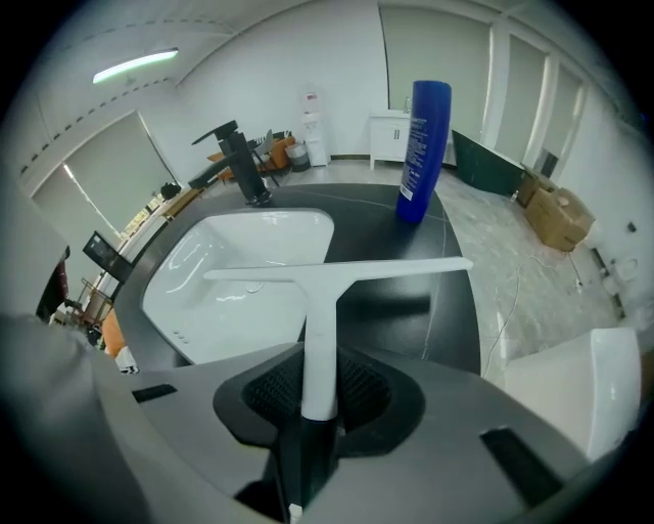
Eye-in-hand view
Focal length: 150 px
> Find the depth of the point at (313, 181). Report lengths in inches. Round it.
78
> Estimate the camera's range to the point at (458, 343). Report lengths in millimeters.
117
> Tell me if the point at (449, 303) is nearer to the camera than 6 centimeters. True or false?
false
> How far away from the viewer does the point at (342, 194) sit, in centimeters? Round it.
29
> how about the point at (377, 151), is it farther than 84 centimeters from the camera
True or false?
true
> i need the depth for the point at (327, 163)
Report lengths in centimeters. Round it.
229
